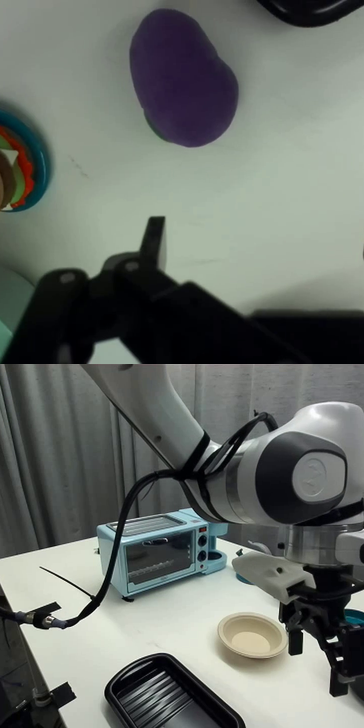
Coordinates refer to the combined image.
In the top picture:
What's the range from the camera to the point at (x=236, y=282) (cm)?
About 33.0cm

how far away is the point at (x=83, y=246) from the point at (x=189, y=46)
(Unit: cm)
About 21.7cm

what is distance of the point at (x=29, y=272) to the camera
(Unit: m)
About 0.380m

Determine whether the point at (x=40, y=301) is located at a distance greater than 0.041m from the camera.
Yep

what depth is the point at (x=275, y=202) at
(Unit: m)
About 0.297m

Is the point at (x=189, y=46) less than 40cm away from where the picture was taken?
Yep

